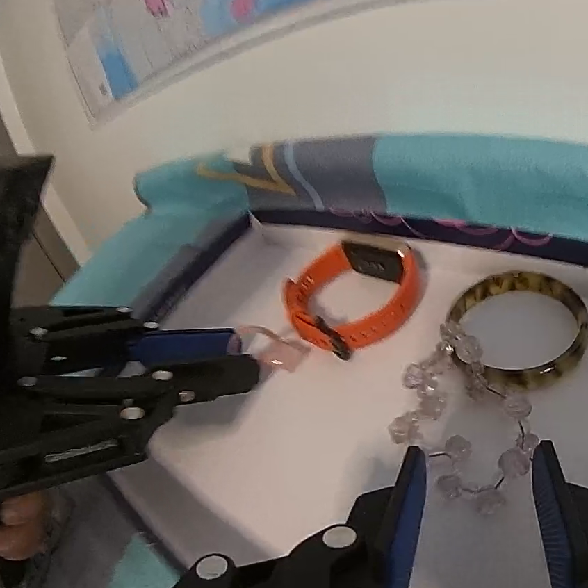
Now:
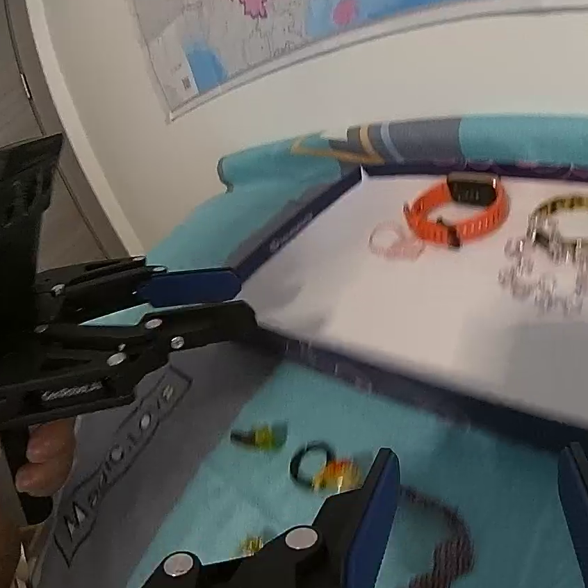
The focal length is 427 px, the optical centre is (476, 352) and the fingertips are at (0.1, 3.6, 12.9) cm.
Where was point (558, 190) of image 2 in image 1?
[493, 265]
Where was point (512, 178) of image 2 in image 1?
[429, 243]
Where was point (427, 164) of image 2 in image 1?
[324, 212]
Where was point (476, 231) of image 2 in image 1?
[374, 330]
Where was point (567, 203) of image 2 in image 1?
[505, 284]
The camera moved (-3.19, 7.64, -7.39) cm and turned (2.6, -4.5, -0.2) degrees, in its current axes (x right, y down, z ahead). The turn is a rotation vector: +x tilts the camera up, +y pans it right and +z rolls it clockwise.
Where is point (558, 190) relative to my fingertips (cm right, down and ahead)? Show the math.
Same point in image 1: (493, 265)
Lens distortion: too large to triangulate
Depth by eye ≈ 27.1 cm
Right of the camera ≈ 5.5 cm
Down from the camera ≈ -10.9 cm
Offset = (right, down, depth) − fingertips = (5.5, -10.9, 27.1) − (0.1, 3.6, 12.9) = (5.4, -14.5, 14.2) cm
Would the fingertips close on that exact spot? no
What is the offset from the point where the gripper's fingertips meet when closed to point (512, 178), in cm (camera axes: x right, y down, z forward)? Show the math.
Same point in image 1: (429, 243)
Lens distortion: too large to triangulate
Depth by eye ≈ 28.2 cm
Right of the camera ≈ 2.5 cm
Down from the camera ≈ -12.2 cm
Offset = (right, down, depth) − fingertips = (2.5, -12.2, 28.2) − (0.1, 3.6, 12.9) = (2.4, -15.8, 15.3) cm
Would the fingertips close on that exact spot? no
